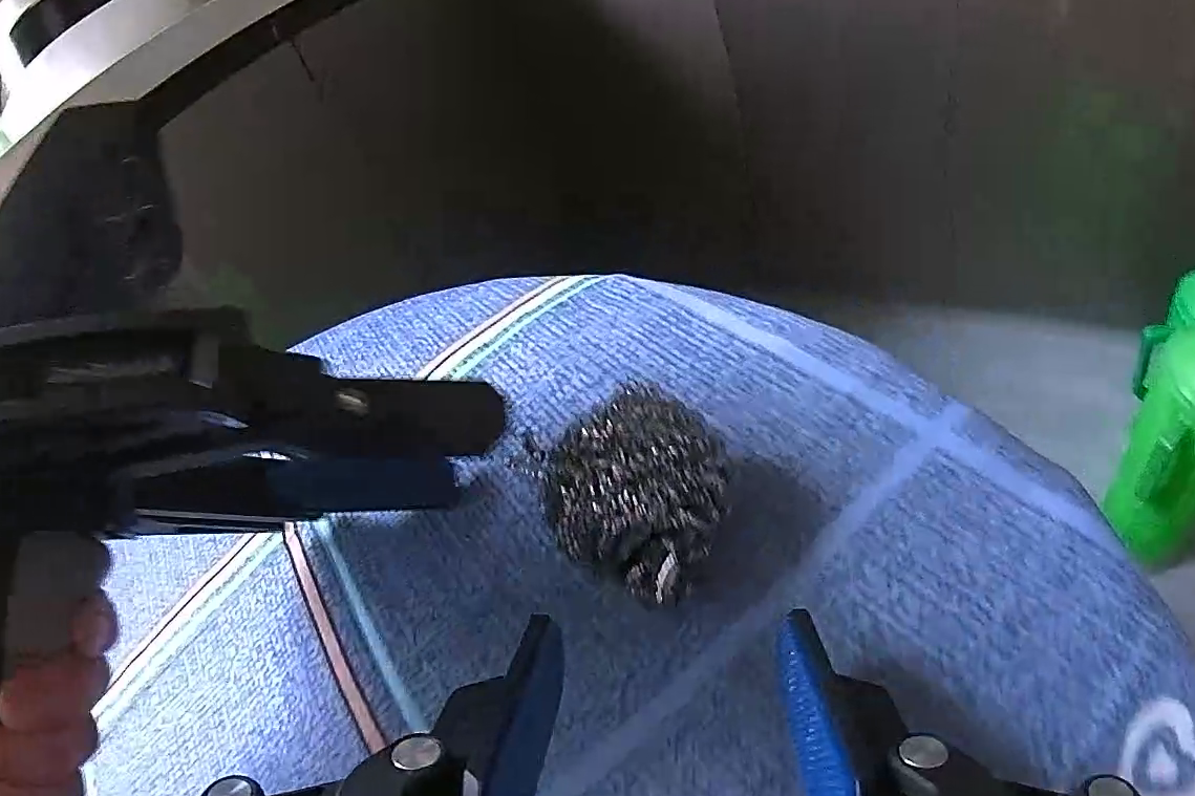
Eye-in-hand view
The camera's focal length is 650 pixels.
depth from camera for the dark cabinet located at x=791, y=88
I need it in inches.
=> 28.4 in
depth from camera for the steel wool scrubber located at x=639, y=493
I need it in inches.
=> 5.6 in
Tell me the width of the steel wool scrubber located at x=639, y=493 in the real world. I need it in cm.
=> 4.3 cm
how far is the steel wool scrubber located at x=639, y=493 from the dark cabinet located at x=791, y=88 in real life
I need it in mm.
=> 790 mm
